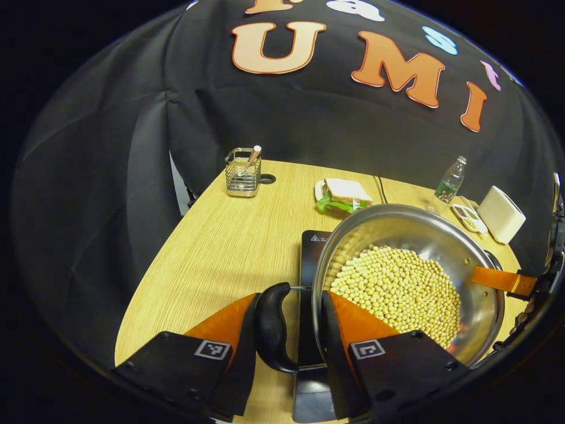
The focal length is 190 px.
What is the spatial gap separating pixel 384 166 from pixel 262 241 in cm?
59.2

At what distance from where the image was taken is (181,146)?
64.8cm

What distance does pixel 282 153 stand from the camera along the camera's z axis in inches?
26.20

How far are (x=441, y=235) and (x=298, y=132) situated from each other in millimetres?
563

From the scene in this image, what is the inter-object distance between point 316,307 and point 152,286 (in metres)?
0.277

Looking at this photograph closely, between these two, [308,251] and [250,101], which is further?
[250,101]

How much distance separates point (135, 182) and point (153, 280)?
17.49 inches

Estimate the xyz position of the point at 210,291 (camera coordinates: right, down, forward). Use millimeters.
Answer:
(-109, 136, 247)

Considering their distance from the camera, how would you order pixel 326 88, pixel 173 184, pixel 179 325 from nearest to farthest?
pixel 179 325 < pixel 326 88 < pixel 173 184

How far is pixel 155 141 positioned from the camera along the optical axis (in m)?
0.512

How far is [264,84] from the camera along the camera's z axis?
474 mm

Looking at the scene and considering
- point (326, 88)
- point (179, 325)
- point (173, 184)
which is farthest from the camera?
point (173, 184)

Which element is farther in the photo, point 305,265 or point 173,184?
point 173,184

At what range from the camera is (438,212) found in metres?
0.452

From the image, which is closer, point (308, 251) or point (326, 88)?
point (308, 251)

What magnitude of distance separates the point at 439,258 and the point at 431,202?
1.278ft

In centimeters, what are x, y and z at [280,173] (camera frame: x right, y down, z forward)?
(-0.7, -14.0, 58.9)

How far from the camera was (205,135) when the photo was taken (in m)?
0.638

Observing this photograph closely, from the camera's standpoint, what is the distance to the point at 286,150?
2.149 feet

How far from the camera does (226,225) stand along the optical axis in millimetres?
371

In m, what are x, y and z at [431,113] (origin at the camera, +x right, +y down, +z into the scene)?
(0.556, -0.425, 0.444)

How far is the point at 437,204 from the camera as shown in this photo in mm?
449

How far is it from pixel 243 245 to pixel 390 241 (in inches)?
9.64
